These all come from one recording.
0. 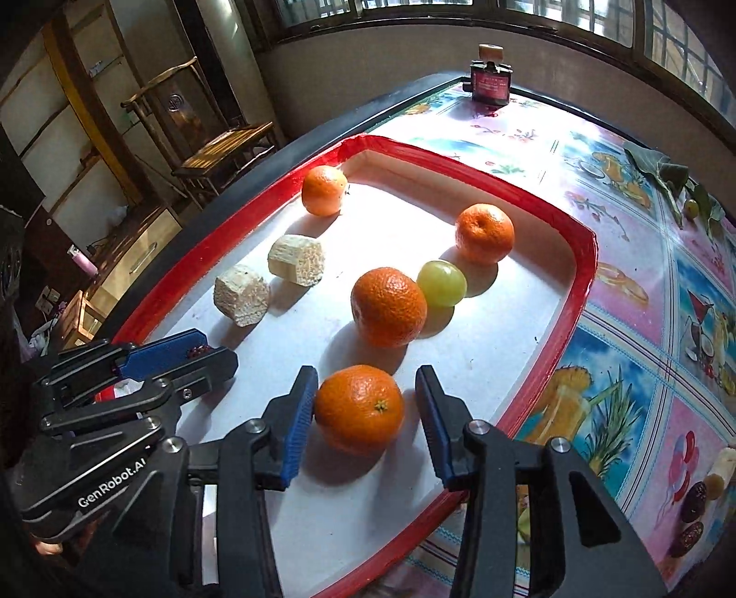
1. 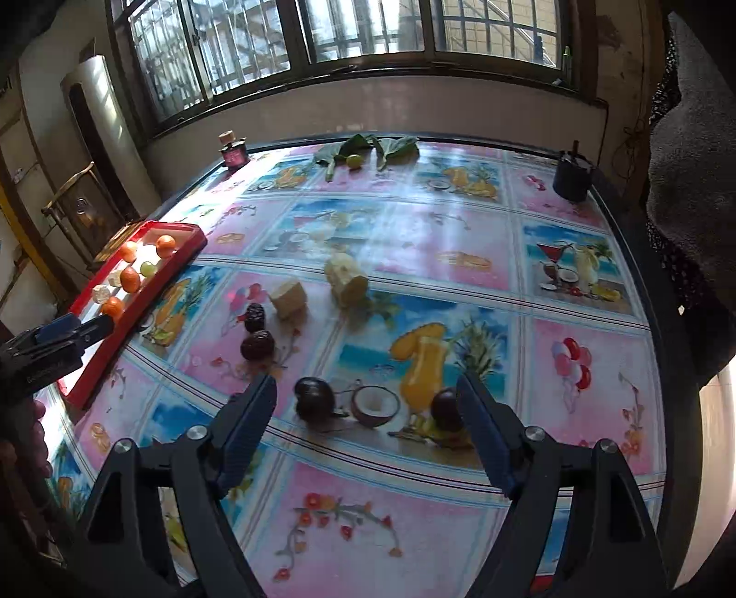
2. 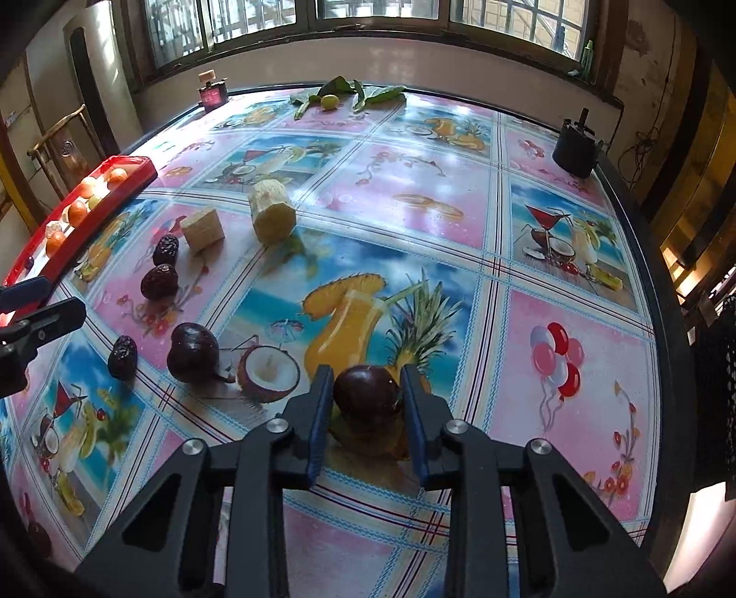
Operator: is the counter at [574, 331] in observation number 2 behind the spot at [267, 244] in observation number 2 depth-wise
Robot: No.
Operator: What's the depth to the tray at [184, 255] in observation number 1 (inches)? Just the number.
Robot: 12
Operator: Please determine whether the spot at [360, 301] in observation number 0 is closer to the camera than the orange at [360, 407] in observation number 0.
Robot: No.
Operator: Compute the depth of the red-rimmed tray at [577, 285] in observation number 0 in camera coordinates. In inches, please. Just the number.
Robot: 5
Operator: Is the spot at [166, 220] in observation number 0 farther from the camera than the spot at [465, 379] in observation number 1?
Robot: Yes.
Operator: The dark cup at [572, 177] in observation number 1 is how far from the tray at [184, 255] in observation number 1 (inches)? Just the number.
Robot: 21
